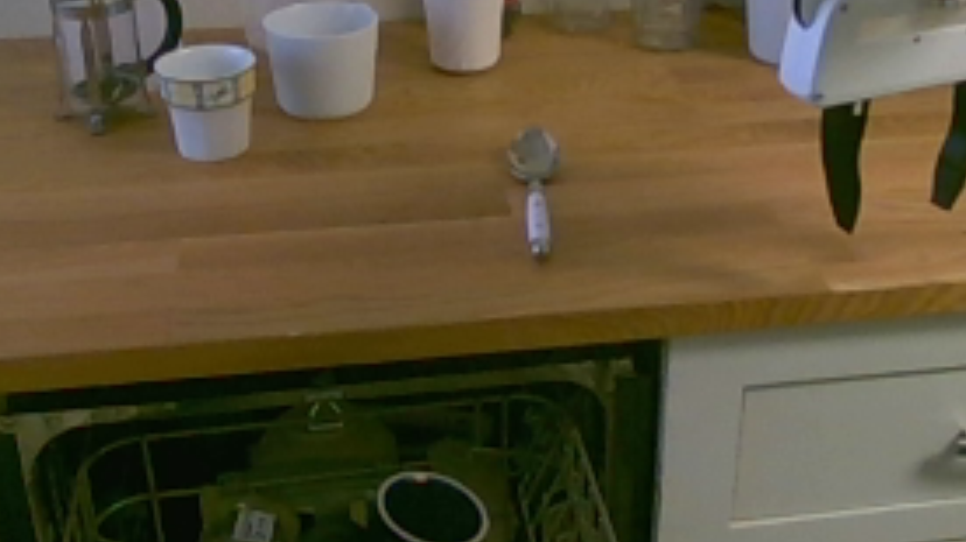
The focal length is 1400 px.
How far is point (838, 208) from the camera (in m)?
0.916
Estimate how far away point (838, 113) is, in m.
0.872
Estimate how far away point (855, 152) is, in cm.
88.6
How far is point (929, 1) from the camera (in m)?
0.846
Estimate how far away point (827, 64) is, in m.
0.838
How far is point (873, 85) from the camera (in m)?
0.860
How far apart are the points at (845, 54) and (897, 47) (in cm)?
4.0
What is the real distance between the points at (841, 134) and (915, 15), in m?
0.085
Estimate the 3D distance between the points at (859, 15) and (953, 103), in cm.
13.7
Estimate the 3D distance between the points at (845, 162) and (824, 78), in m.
0.073
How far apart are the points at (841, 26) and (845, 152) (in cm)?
9.3
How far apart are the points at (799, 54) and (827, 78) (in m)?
0.022
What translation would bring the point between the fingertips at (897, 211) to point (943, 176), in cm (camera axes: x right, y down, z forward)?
3.4, -2.3, 1.2
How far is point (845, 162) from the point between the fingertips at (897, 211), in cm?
7.5
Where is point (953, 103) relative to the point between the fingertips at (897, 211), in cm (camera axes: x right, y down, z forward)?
3.4, -7.2, -0.9
